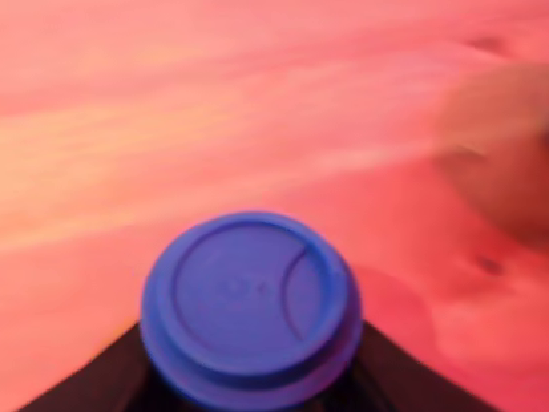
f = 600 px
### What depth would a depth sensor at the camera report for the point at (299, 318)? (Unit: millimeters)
91mm

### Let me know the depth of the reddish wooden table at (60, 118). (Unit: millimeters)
169mm

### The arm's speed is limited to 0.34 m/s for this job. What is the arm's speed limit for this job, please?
0.34 m/s

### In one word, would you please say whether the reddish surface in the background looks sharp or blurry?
Blurry

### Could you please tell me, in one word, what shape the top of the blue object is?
Round

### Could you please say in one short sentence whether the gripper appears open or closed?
The gripper appears closed around the blue object.

